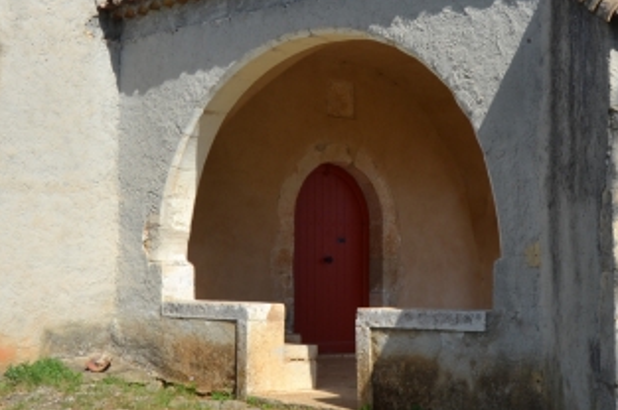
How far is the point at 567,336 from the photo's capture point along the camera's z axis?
18.7ft

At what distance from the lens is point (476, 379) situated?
21.9 ft

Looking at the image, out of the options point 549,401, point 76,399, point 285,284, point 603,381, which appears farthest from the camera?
point 285,284

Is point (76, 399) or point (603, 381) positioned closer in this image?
point (603, 381)

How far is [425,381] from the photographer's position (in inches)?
274

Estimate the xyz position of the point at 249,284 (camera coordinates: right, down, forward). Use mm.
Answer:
(-559, 749, 10305)

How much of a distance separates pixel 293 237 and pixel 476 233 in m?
2.32

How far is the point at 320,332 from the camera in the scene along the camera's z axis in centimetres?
1098

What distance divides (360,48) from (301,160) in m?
1.25

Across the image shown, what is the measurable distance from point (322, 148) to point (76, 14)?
9.13ft

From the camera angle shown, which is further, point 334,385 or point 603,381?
point 334,385

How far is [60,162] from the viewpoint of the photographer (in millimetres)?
9121

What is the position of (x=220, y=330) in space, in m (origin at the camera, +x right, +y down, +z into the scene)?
(-0.68, 0.95, 8.38)

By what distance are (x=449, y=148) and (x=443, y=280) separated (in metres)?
1.40

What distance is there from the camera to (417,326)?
6997 mm

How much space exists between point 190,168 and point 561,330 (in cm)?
398

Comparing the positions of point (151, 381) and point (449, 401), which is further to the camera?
point (151, 381)

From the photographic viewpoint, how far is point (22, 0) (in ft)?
29.1

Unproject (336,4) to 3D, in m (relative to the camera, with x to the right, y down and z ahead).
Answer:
(0.20, -1.42, 7.61)

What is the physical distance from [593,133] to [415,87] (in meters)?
6.23

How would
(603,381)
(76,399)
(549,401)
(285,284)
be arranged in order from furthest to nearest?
(285,284)
(76,399)
(549,401)
(603,381)

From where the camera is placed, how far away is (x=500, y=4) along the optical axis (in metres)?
6.51

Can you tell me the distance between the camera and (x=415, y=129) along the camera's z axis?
1140 centimetres
